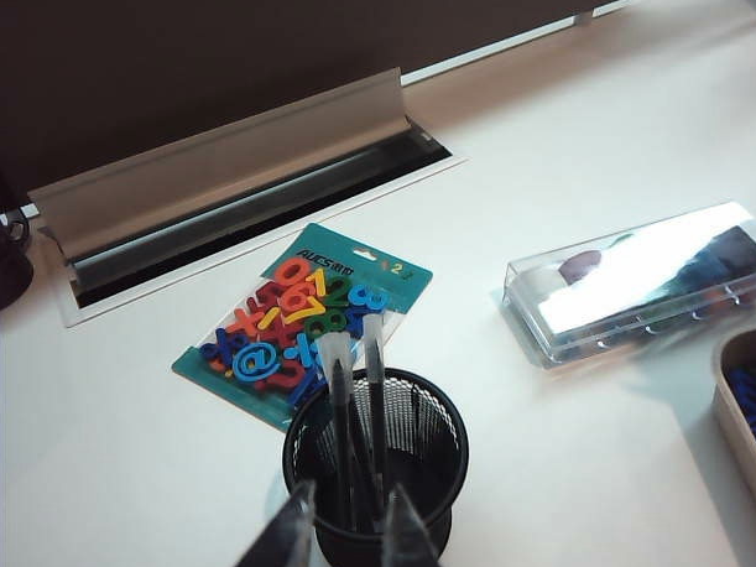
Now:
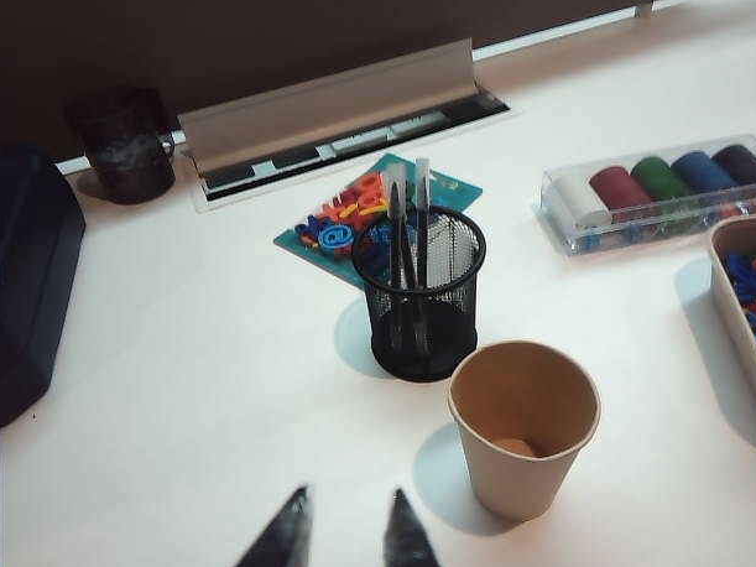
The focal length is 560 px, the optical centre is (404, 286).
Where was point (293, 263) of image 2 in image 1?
[202, 400]
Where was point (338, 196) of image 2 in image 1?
[254, 295]
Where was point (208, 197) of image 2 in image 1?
[79, 301]
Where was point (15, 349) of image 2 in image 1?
out of view
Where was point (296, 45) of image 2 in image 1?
[182, 87]
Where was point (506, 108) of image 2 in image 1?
[446, 153]
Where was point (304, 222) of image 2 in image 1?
[212, 339]
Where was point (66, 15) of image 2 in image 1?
out of view
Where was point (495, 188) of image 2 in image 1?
[446, 270]
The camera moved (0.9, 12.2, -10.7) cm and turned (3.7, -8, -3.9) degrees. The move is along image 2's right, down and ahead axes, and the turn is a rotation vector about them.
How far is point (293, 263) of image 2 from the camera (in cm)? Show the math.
In image 1: (202, 400)
Lens distortion: small
Corrected for the turn = (202, 400) rotated by (-3.7, 8, 3.9) degrees = (276, 422)
Disparity in y = 422 − 263 = 159 px
Pixels from centre = 422 − 286 = 136 px
Depth = (focal length × move down − pixels from centre × move ahead) ÷ disparity = (560 × 12.2 − 136 × (-10.7)) ÷ 159 = (6832 − (-1455.2)) ÷ 159 = 8287.2 ÷ 159 = 52.1 cm
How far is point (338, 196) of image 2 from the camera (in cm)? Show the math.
In image 1: (254, 295)
Lens distortion: small
Corrected for the turn = (254, 295) rotated by (-3.7, 8, 3.9) degrees = (334, 323)
Disparity in y = 323 − 196 = 127 px
Pixels from centre = 323 − 286 = 37 px
Depth = (focal length × move down − pixels from centre × move ahead) ÷ disparity = (560 × 12.2 − 37 × (-10.7)) ÷ 127 = (6832 − (-395.9)) ÷ 127 = 7227.9 ÷ 127 = 56.9 cm
